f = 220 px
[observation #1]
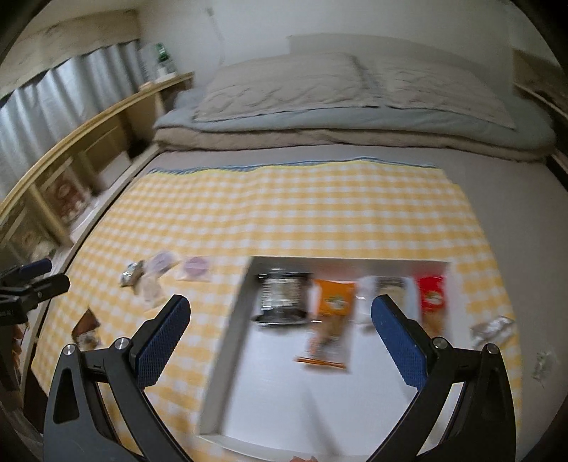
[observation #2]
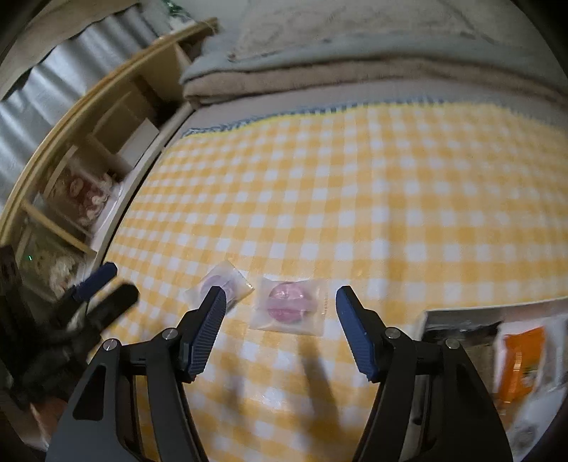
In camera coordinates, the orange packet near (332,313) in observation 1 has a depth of 0.269 metres.
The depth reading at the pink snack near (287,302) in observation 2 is 0.217 metres.
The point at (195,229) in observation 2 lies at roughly 0.319 metres from the camera.
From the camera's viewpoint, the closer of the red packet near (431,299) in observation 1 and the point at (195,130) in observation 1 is the red packet near (431,299) in observation 1.
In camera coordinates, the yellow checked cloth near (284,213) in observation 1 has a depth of 0.459 metres.
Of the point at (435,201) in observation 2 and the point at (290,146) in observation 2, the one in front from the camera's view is the point at (435,201) in observation 2.
